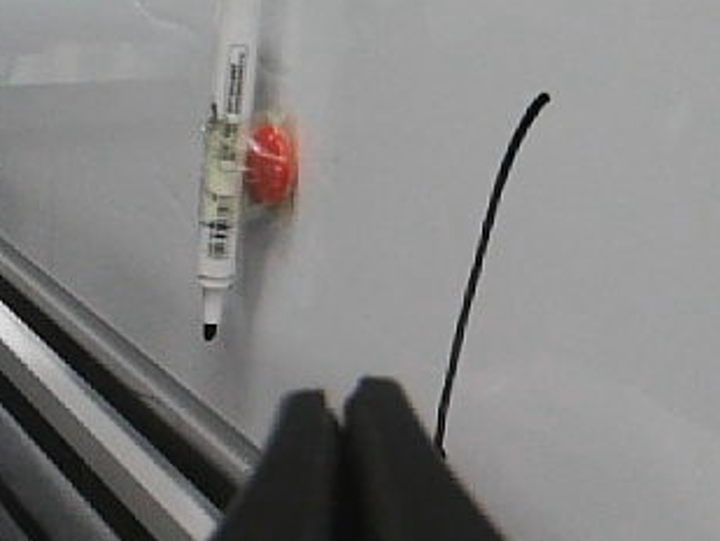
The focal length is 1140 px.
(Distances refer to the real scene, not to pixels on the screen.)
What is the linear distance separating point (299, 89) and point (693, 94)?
16.3cm

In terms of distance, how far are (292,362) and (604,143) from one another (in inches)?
6.67

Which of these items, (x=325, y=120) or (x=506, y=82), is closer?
(x=506, y=82)

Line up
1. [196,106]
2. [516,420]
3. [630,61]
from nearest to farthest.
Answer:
[630,61] < [516,420] < [196,106]

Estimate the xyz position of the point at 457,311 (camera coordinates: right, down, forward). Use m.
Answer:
(0.029, 0.012, 0.338)

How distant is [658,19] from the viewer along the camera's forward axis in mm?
264

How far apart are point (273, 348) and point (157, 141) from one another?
0.113 m

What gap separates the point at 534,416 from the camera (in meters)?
0.318

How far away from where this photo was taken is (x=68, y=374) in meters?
0.594

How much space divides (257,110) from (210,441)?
0.138 m

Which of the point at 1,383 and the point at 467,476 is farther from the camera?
the point at 1,383

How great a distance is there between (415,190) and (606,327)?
0.263ft

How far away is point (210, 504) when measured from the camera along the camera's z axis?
0.486 m

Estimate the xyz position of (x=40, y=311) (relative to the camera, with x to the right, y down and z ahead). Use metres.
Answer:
(-0.165, 0.021, 0.594)

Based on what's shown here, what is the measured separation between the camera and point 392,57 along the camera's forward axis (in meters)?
0.346

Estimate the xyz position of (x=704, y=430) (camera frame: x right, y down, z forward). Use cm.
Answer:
(8.0, 3.7, 27.2)

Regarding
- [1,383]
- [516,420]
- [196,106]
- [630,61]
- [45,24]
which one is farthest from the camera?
[1,383]

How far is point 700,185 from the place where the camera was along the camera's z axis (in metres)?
0.262

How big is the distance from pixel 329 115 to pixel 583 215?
0.114 metres

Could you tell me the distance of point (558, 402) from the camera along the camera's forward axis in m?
0.311

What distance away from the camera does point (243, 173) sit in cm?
39.7

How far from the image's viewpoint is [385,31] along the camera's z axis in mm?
346

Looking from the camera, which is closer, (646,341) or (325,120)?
(646,341)
